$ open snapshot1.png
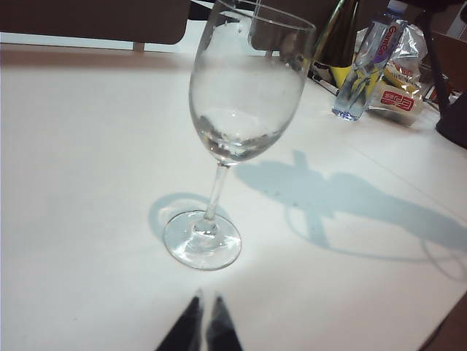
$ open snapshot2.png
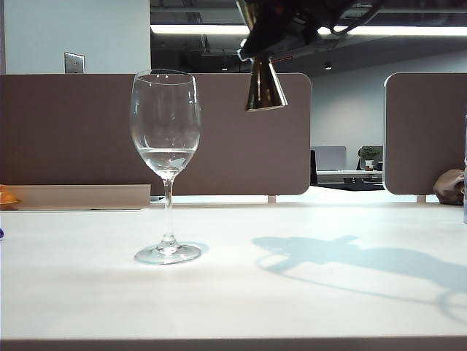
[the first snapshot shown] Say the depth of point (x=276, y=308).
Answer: That's 0.274 m.
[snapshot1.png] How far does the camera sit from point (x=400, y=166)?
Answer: I'd estimate 0.575 m.
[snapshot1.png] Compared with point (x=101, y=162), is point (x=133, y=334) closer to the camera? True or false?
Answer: True
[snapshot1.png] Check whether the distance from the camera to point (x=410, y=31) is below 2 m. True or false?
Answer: True
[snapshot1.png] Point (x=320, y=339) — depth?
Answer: 0.261 m, roughly.
